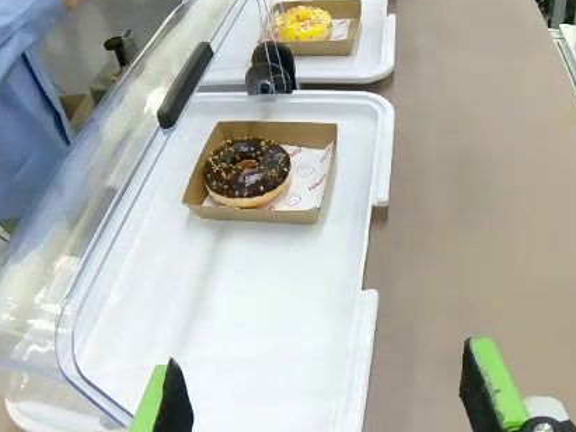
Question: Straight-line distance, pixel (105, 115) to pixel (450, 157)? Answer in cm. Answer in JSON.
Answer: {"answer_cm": 36.5}

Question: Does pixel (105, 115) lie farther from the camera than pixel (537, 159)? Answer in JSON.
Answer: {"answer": false}

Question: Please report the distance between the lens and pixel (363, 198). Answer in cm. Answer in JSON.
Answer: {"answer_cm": 50.9}

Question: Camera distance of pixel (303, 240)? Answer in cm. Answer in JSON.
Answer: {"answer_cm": 48.7}

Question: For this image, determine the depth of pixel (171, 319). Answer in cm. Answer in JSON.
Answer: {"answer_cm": 44.6}

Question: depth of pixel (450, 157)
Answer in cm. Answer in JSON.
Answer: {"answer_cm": 54.2}

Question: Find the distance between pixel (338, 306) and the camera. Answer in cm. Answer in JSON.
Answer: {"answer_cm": 43.4}

